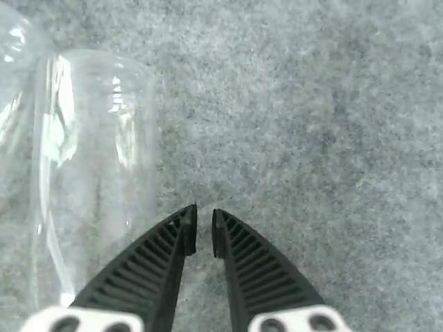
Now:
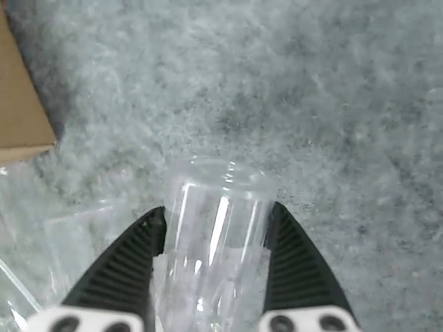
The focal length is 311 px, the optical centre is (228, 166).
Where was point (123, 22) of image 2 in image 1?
out of view
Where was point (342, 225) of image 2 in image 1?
[266, 147]
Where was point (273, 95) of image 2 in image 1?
out of view
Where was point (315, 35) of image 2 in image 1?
out of view
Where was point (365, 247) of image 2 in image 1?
[284, 179]
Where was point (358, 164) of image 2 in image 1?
[297, 87]
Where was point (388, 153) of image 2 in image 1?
[328, 84]
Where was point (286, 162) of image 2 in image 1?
[223, 63]
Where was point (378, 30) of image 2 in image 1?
out of view
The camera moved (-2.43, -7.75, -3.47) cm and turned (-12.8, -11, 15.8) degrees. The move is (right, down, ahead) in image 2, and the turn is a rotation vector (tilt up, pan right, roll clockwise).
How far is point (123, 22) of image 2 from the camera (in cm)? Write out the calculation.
Same point in image 1: out of view, so can't triangulate
Depth by eye: about 17.1 cm
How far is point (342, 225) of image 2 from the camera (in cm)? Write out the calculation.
Same point in image 1: (266, 147)
Lens distortion: small
With the camera's turn undone = (266, 147) rotated by (12.8, 11, -15.8) degrees = (314, 54)
Shift in y = 54 - 225 = -171 px
Pixels from centre = 54 - 166 = -112 px
Depth = (focal length * move down - pixels from centre * move ahead) / shift = (311 * (-7.75) - (-112) * (-3.47)) / (-171) = (-2410.25 - 388.64) / (-171) = -2798.89 / (-171) = 16.4 cm
